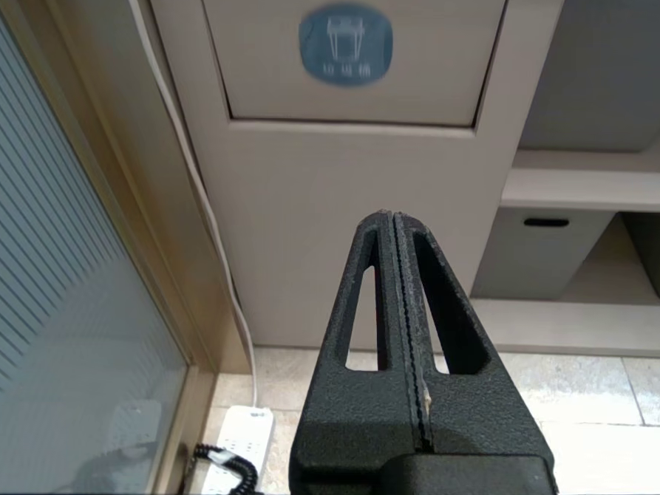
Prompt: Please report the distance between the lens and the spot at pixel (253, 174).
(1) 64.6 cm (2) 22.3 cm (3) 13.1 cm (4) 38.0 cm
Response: 1

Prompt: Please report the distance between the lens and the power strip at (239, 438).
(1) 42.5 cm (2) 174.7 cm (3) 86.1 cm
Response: 3

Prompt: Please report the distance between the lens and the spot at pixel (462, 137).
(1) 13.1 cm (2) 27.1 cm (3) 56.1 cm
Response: 3

